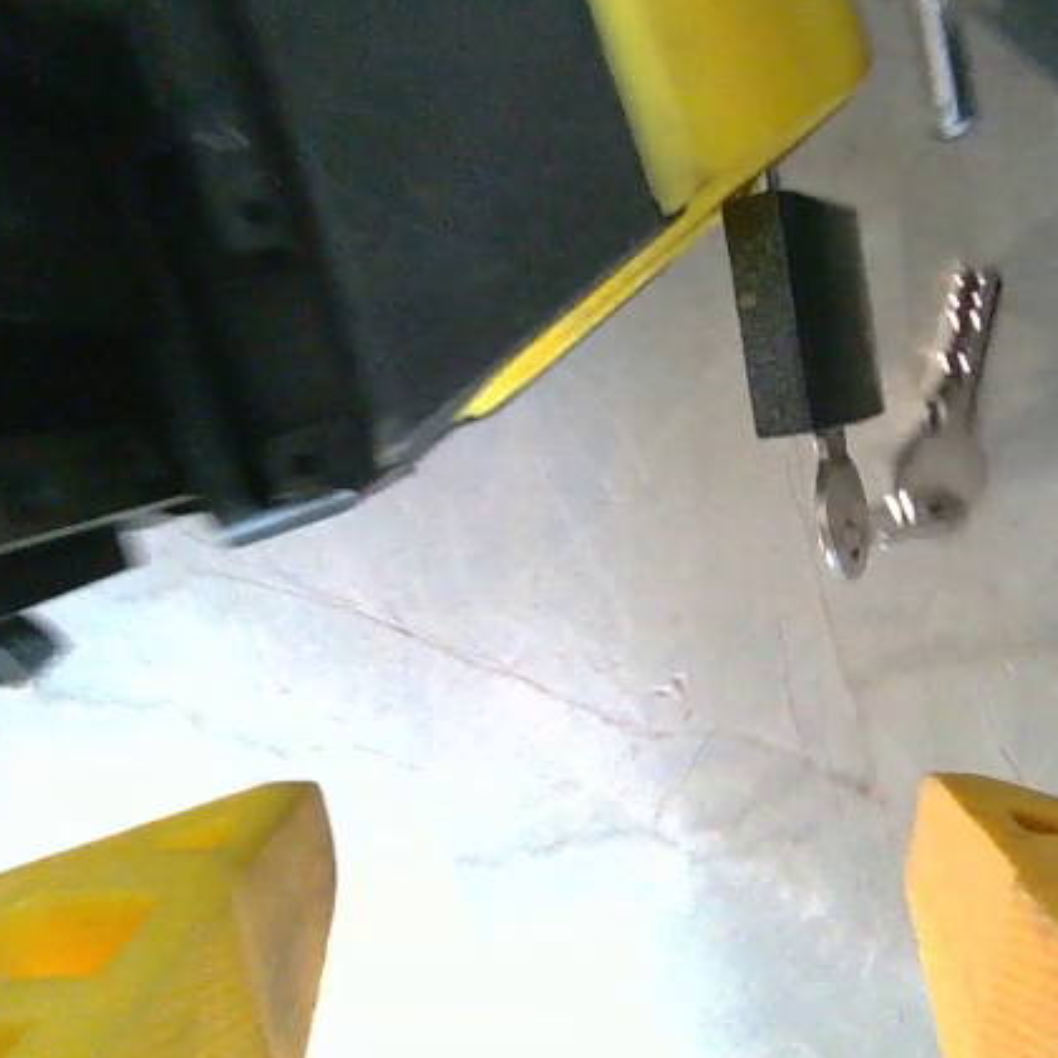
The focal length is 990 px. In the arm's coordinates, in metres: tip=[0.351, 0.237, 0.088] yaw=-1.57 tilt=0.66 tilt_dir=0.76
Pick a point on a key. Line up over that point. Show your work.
Key: pixel (943, 469)
Going straight down, the gripper lands at: (834, 680)
Offset right in the picture ≈ 0.018 m
Offset up in the picture ≈ 0.033 m
Picture right, in the arm's axes = (cos(yaw), sin(yaw)) = (cos(-1.57), sin(-1.57)) = (0.001, -1.000)
Picture up, in the arm's axes = (-sin(yaw), cos(yaw)) = (1.000, 0.001)
Move = offset right · picture right + offset up · picture up = 0.018 · (0.001, -1.000) + 0.033 · (1.000, 0.001) = (0.033, -0.018) m
Target = tip + move = (0.351, 0.237) + (0.033, -0.018) = (0.384, 0.219) m
Length of the move = √(0.033² + (-0.018)²) = 0.038 m
Lined up to begin with (within 0.02 m)? 0.038 ≥ 0.02, so no
